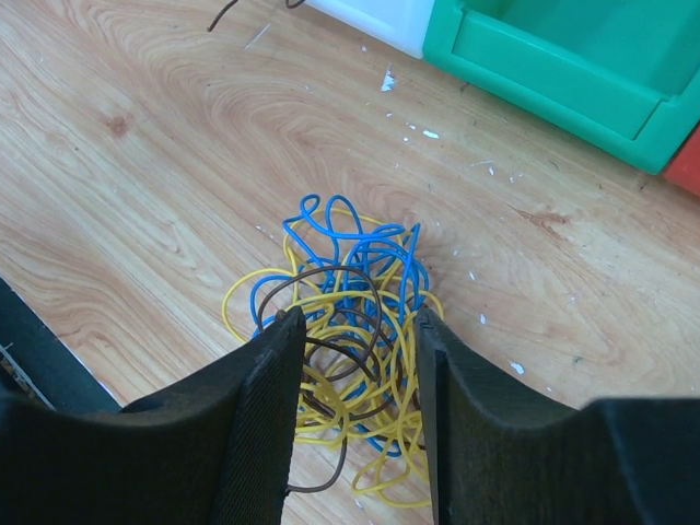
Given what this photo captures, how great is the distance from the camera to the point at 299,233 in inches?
9.90

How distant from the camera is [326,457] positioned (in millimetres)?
218

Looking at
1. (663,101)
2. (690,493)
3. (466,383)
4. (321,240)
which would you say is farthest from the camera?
(321,240)

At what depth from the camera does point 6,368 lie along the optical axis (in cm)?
29.7

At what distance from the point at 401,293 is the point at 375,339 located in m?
0.023

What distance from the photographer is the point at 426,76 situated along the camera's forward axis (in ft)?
0.840

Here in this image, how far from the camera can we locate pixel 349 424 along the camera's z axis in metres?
0.207

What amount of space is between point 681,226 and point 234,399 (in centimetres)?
21.2

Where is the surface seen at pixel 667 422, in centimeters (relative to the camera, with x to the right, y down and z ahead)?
(2.3, 1.2, 3.2)

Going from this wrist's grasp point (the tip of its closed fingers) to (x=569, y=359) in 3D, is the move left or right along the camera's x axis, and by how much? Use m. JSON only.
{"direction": "right", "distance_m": 0.092}

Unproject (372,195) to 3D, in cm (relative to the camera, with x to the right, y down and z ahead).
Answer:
(1.2, -3.5, 24.6)

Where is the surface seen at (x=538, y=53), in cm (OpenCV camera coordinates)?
(8.0, -8.9, 19.3)

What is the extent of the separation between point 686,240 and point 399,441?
0.156 m

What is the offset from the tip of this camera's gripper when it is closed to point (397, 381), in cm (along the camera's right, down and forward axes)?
(1.7, 3.2, 5.2)

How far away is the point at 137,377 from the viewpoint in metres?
0.255

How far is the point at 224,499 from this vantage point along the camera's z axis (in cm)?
7.1

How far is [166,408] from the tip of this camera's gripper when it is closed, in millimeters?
82

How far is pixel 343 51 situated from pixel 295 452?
0.720 feet

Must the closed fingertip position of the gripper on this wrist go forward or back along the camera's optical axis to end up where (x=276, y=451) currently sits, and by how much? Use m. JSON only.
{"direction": "back", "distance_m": 0.046}

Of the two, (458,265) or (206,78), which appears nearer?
(458,265)

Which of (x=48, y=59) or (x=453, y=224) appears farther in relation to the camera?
(x=48, y=59)

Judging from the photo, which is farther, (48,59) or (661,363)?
(48,59)

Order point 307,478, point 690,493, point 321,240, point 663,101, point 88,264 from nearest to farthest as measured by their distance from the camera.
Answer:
point 690,493 < point 663,101 < point 307,478 < point 321,240 < point 88,264

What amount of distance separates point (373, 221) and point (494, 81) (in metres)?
0.088

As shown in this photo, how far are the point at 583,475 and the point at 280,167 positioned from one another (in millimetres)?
246

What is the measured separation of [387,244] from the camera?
214 millimetres

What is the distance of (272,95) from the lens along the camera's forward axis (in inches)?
11.00
